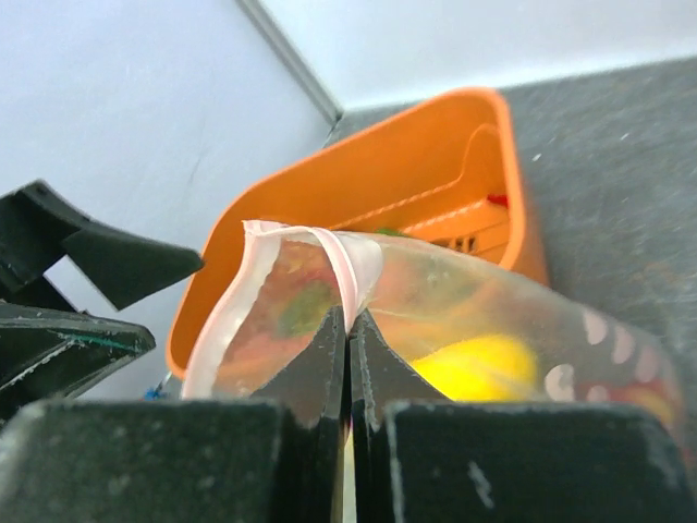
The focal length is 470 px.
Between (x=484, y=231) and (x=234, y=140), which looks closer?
(x=484, y=231)

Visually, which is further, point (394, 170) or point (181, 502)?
point (394, 170)

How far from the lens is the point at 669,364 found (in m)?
0.359

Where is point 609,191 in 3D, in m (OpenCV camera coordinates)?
(0.279, -0.075, 0.497)

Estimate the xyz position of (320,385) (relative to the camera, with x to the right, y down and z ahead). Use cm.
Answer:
(-0.5, 2.2, 8.6)

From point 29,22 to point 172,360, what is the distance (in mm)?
542

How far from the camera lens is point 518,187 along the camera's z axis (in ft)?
1.112

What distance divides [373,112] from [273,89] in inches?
7.94

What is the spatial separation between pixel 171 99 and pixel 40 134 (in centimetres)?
20.9

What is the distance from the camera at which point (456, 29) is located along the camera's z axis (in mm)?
707

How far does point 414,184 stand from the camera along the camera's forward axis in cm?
56.0

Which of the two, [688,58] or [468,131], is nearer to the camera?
[468,131]

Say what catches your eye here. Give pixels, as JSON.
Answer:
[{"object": "pink zipper", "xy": [232, 300]}]

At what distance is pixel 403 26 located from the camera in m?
0.752

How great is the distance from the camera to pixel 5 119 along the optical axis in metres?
0.651

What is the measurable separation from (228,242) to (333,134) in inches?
17.94

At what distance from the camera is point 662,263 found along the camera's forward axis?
0.420m

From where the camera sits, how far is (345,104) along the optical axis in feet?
3.253
